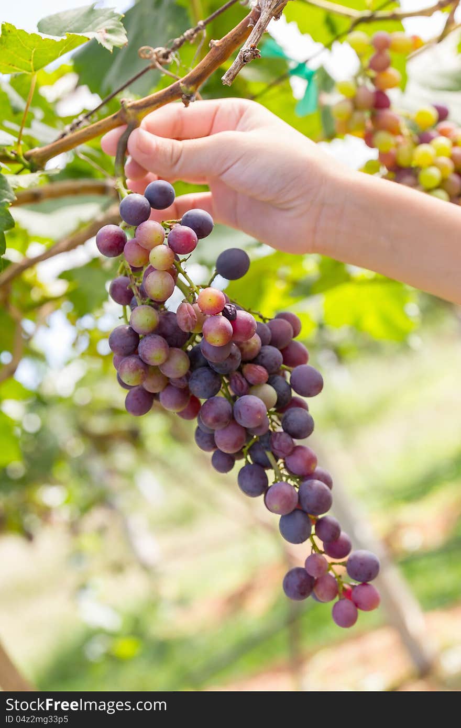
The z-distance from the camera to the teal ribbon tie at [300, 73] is 792 mm.
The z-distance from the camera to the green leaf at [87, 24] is 590 mm.
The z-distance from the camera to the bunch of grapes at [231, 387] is 563 mm.
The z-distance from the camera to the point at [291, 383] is 593 mm.
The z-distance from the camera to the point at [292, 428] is 568 mm.
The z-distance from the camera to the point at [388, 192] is 644 mm.
